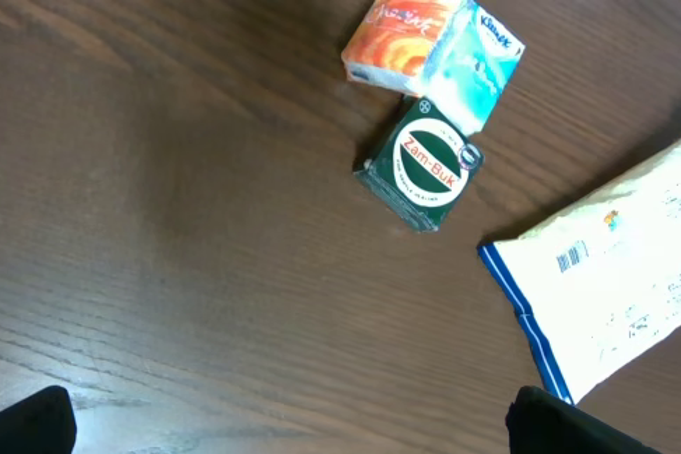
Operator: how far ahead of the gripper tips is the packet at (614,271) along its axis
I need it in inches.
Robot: ~9.2 inches
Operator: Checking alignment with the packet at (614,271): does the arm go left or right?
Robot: right
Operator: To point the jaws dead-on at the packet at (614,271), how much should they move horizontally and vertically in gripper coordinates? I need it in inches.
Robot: 9.9 inches to the right, 3.7 inches down
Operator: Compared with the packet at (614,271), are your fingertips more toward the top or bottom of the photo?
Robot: bottom
